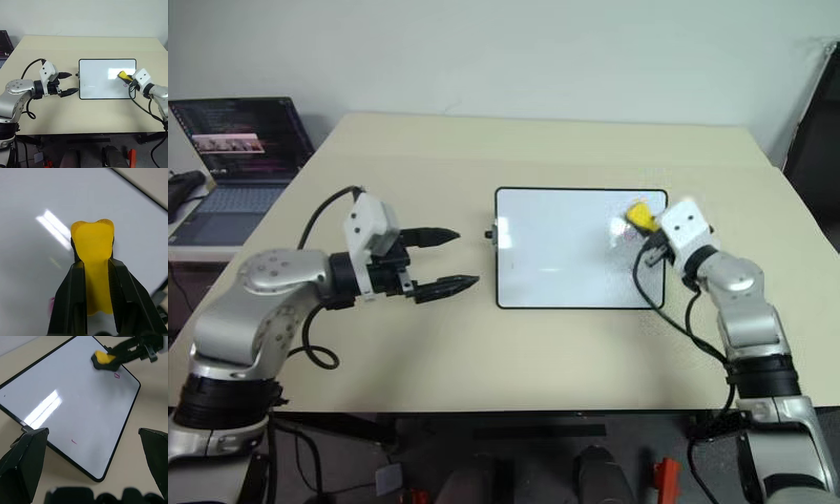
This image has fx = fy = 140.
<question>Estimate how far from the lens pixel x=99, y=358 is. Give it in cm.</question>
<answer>approx. 27.5 cm</answer>
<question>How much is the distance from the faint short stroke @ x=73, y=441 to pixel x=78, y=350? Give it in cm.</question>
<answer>approx. 19.3 cm</answer>
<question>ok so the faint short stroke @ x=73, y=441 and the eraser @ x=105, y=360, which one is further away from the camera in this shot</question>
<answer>the eraser</answer>
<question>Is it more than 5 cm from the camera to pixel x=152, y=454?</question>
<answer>yep</answer>
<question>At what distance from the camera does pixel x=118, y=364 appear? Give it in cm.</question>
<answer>approx. 29.6 cm</answer>
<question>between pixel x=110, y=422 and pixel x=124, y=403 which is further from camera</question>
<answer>pixel x=124, y=403</answer>
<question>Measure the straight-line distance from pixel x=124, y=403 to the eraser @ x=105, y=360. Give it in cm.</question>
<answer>approx. 9.7 cm</answer>
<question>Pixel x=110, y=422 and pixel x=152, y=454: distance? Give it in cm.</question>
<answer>approx. 16.9 cm</answer>
